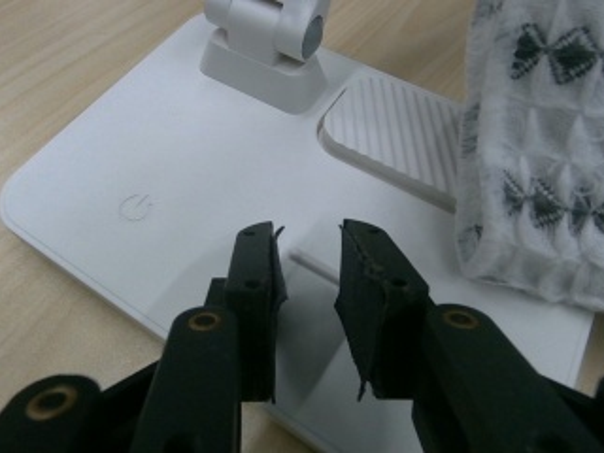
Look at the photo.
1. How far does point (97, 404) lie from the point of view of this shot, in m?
~0.05 m
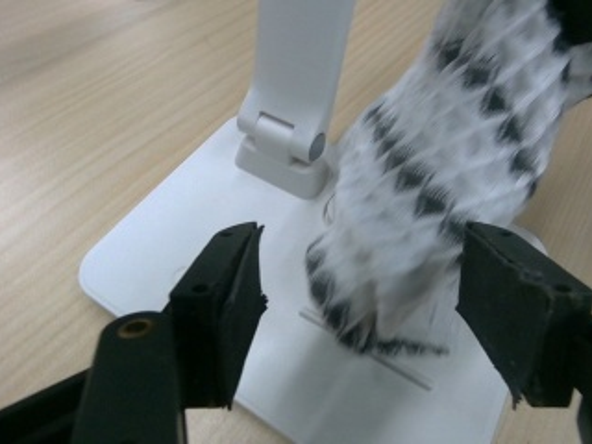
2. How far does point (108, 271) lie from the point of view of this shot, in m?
~0.17 m
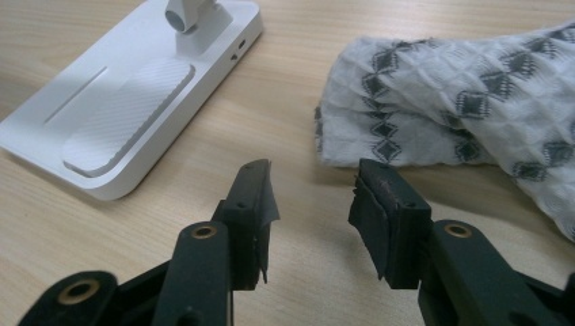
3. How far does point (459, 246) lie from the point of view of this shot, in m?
~0.06 m
